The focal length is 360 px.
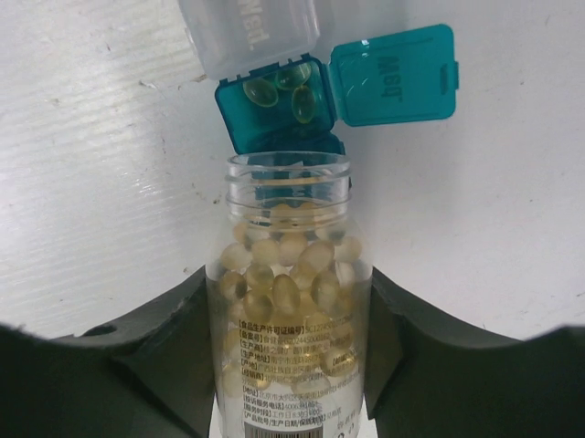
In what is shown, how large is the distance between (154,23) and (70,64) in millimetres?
35

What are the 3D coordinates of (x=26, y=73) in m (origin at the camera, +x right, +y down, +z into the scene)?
(-0.098, -0.054, 0.129)

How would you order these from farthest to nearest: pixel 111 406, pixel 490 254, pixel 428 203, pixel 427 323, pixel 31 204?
pixel 490 254 → pixel 428 203 → pixel 31 204 → pixel 427 323 → pixel 111 406

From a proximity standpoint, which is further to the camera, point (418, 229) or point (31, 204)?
point (418, 229)

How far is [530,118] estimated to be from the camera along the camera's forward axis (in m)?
0.163

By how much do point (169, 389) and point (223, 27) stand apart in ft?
0.337

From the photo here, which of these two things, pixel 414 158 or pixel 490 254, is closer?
pixel 414 158

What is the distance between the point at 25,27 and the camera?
0.399 feet

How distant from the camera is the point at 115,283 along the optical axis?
180 mm

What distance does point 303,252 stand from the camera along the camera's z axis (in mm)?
96

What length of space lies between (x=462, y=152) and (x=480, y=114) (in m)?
0.018

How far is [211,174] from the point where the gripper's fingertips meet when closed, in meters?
0.053

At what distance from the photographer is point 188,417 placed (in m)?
0.091

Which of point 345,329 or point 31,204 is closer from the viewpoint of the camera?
point 345,329

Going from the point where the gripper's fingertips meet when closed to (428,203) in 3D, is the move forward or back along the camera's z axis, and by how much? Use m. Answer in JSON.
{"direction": "forward", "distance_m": 0.031}

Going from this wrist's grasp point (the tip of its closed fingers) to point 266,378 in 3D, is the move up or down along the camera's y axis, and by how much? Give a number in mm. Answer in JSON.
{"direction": "down", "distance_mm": 25}

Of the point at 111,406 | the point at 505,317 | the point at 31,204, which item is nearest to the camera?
the point at 111,406

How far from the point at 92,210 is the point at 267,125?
0.298 ft

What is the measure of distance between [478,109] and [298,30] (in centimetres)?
9.4

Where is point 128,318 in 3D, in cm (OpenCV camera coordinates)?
(-3.9, 2.3, 8.4)

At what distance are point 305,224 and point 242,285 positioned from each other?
24 millimetres

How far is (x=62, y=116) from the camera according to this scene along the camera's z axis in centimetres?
13.7

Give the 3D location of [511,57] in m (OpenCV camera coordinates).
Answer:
(0.092, -0.069, 0.148)

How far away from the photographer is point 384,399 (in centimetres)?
9.5

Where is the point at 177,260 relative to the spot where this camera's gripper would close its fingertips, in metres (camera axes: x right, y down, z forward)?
(-0.057, 0.002, 0.029)

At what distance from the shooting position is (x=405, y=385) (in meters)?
0.077

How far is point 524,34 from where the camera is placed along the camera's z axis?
0.144m
